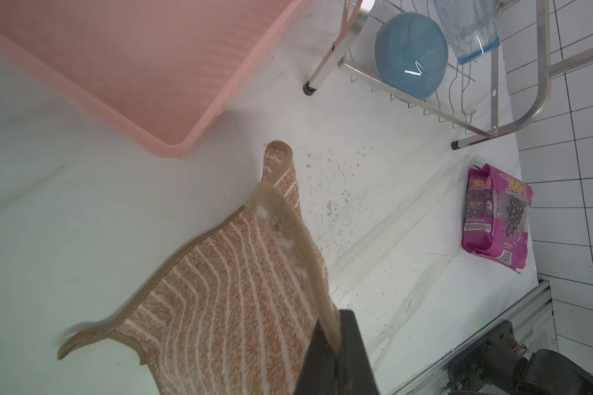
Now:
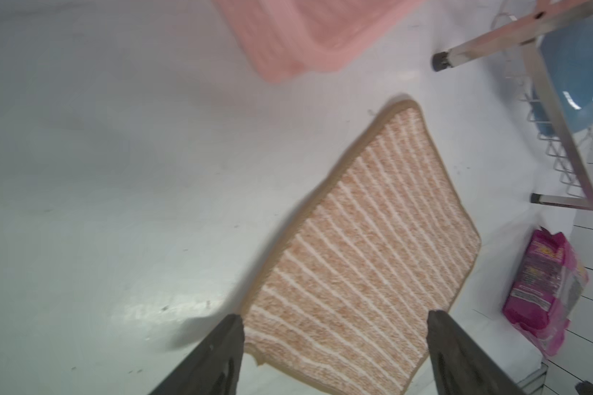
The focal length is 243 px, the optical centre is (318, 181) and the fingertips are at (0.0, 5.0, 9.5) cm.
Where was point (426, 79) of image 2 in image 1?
[304, 104]
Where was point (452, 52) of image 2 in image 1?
[311, 80]
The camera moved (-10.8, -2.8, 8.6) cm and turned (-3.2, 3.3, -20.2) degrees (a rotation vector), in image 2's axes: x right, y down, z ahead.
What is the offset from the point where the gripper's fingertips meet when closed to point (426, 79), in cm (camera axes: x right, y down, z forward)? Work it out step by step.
Match in image 1: (304, 104)
Lens distortion: small
With the camera's turn undone = (304, 104) rotated by (3.2, -3.3, 20.2) degrees = (320, 86)
Shift in x = 320 − 426 = -106 px
Pixels from centre = 320 − 318 = 2 px
Depth = (focal length × move right − pixels from centre × move ahead) / shift = (243 × (-10.8) − 2 × 8.6) / (-106) = (-2624.4 − 17.2) / (-106) = -2641.6 / (-106) = 24.9 cm
Right of the camera ≈ 11.1 cm
Down from the camera ≈ -9.9 cm
From the fingertips = (right, down, depth) − fingertips = (11.1, -9.9, 24.9) − (0.0, 5.0, 9.5) = (11.1, -14.9, 15.4) cm
Would the fingertips close on that exact spot? no
